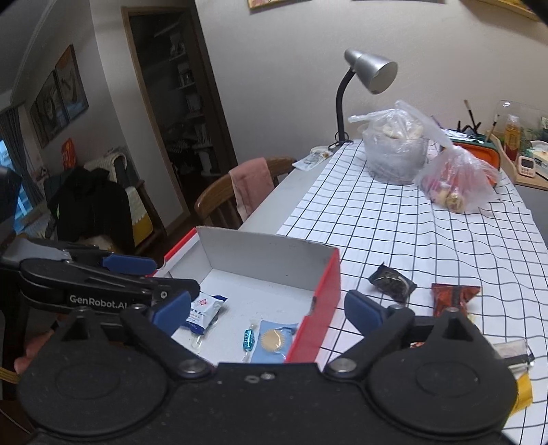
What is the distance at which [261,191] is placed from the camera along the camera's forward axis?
0.944 meters

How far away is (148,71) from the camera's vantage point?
242.2 centimetres

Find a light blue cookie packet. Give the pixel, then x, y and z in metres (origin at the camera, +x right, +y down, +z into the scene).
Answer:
(276, 341), at (0.010, 0.154, 0.341)

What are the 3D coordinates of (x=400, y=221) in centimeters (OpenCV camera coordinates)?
(30.0, -2.6, 52.7)

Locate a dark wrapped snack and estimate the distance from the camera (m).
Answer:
[392, 280], 0.369 m

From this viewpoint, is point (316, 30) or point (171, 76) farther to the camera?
point (171, 76)

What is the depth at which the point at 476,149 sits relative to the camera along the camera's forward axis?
0.475 meters

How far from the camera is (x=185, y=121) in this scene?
3.257 metres

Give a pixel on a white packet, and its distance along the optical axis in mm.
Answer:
(202,313), 395 mm

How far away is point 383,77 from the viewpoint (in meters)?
0.619

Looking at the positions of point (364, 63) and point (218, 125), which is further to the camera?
point (218, 125)

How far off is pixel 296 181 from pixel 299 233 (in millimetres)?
277

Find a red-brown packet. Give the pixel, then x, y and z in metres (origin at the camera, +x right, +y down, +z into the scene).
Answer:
(452,297), at (0.261, 0.092, 0.286)

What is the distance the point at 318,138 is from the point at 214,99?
1.886 m

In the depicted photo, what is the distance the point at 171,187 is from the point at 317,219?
1904 mm

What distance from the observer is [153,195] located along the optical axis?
199.7 centimetres

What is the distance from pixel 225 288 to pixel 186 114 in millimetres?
3384

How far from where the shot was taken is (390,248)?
0.468 m

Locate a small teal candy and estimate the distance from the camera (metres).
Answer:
[247, 340], 0.362 metres

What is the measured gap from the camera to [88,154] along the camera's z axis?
6.630 feet

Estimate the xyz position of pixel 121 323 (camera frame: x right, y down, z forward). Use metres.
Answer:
(-0.052, 0.032, 0.074)

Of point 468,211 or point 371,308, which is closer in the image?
point 371,308
